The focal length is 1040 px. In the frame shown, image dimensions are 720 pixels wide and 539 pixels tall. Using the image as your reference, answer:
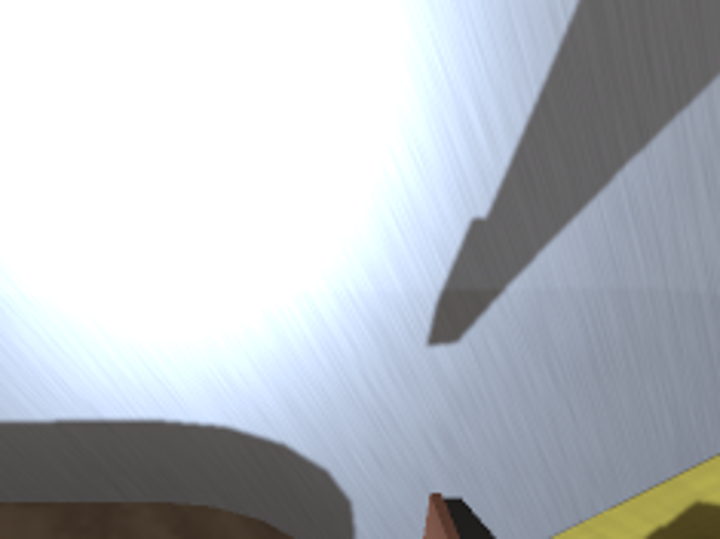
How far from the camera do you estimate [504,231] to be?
0.533 feet

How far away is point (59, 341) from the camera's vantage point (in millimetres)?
169

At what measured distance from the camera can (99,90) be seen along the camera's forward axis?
136 mm

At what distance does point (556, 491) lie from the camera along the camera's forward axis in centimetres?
21.3
